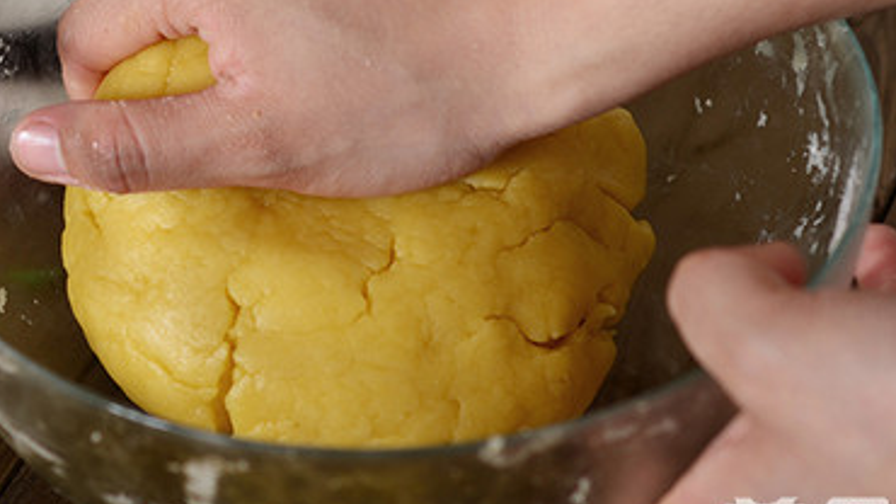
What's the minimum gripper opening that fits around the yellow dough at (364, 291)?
13.3 centimeters.
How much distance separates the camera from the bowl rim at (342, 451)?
54.1 centimeters.
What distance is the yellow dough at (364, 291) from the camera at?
61.9 centimeters.
